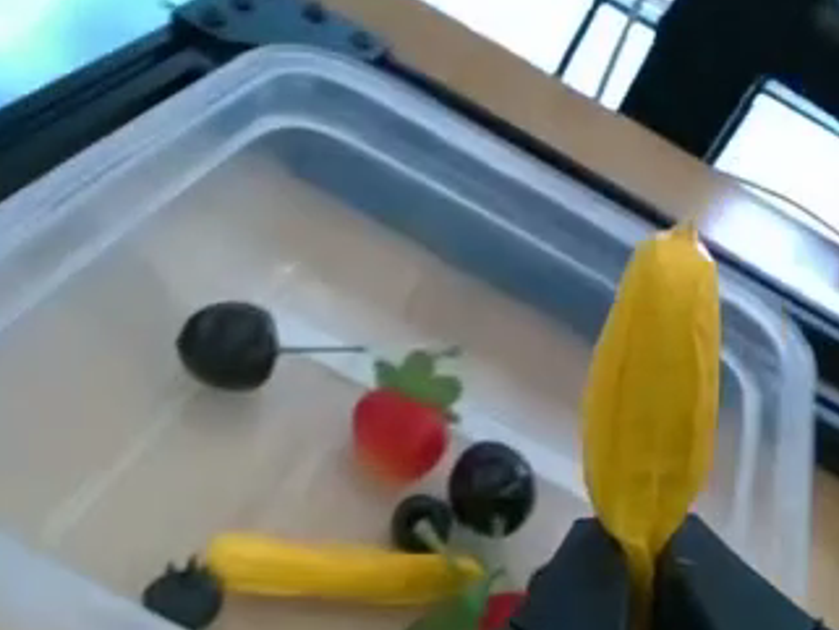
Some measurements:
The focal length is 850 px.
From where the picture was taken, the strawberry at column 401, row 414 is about 0.233 m away.
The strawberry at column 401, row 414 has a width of 0.025 m.
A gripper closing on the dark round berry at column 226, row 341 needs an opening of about 0.026 m.
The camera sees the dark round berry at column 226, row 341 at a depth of 0.226 m.
